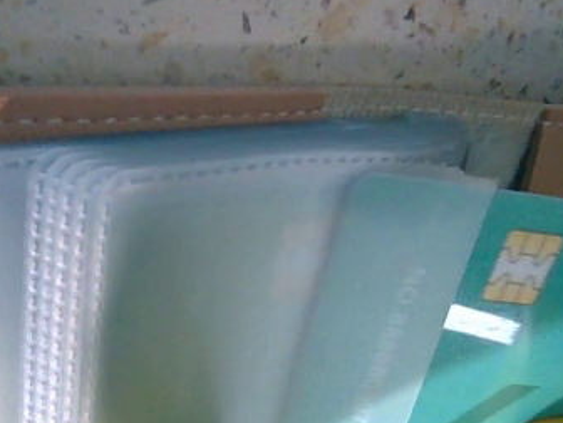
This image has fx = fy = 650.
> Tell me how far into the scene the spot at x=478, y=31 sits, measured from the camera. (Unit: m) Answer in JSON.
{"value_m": 0.105}
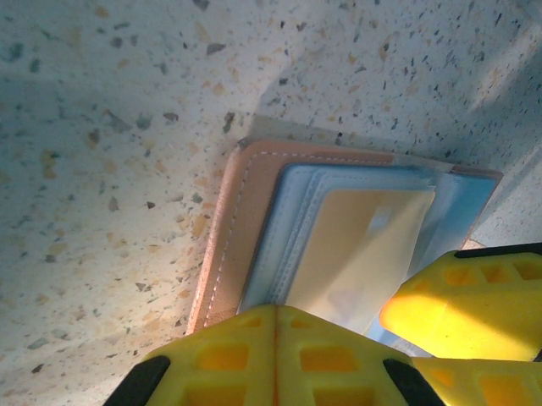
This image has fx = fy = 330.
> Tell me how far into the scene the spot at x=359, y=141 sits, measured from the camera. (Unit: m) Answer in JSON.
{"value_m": 0.096}
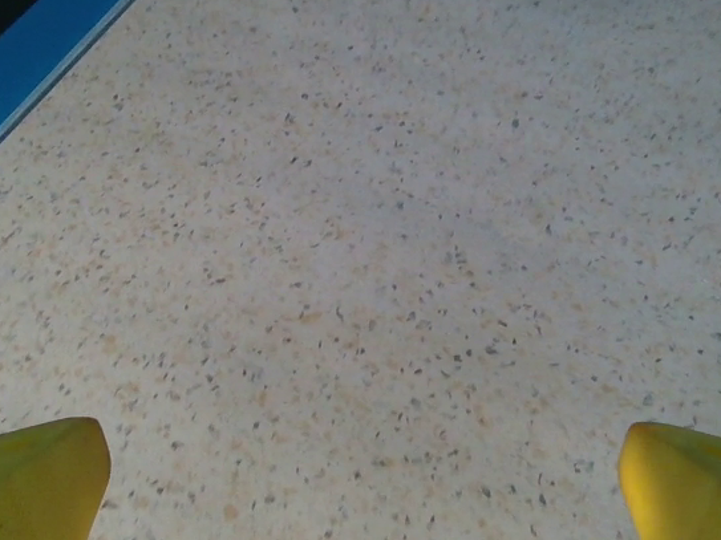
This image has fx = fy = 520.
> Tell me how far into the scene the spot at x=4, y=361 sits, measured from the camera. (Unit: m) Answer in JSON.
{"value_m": 0.187}
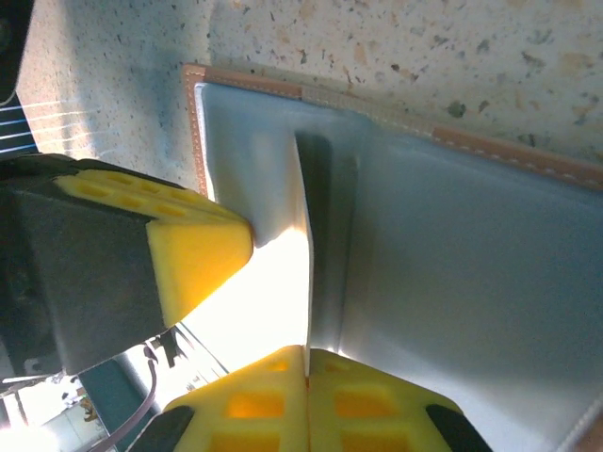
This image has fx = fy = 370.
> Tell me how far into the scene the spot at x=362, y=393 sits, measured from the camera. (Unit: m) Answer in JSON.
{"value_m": 0.070}
